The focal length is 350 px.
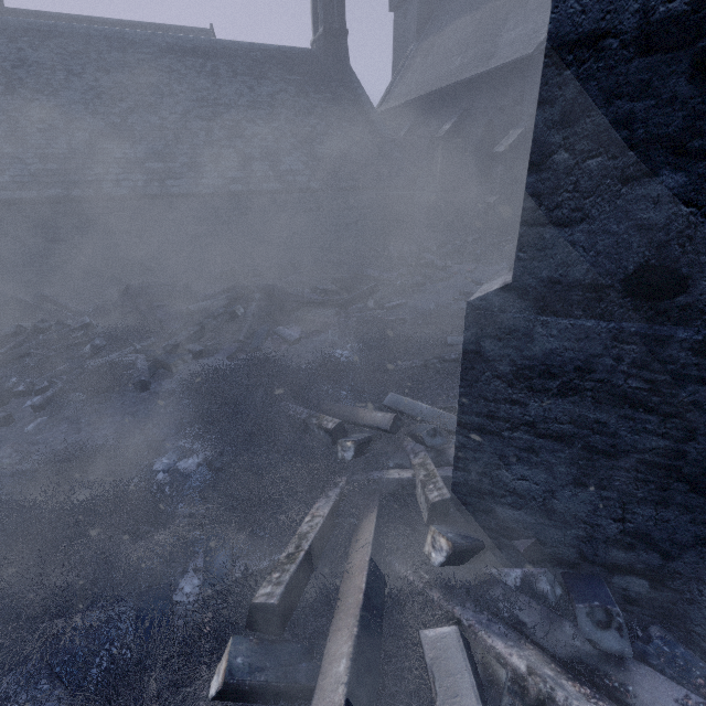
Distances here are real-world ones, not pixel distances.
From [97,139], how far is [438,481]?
51.6ft

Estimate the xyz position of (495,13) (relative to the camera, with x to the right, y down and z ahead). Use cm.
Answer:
(672, -1595, 1659)

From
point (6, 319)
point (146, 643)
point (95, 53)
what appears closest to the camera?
point (146, 643)

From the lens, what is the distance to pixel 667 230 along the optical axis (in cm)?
146

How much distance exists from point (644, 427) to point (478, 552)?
4.61 ft

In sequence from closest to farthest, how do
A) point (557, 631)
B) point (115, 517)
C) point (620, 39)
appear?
point (620, 39) → point (557, 631) → point (115, 517)

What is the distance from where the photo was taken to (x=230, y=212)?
1318 cm

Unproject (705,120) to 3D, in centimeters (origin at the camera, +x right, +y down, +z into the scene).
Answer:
(129, -85, 129)

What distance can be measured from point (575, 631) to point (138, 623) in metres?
2.86

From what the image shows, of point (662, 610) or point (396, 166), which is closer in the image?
point (662, 610)

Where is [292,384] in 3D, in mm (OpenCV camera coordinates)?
(-869, 454, 5102)

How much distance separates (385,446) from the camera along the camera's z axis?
3.90 meters

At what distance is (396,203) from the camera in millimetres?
15336

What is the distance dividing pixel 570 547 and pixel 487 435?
897 mm

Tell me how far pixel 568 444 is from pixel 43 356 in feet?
26.1

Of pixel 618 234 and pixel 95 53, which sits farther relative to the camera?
pixel 95 53

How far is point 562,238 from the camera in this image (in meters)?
1.63

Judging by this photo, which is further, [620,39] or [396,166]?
[396,166]

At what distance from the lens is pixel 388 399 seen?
4.32 meters

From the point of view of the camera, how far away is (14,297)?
354 inches

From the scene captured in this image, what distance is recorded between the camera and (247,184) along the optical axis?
13078 millimetres

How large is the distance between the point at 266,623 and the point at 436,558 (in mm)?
1147

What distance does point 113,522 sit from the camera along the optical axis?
9.91ft
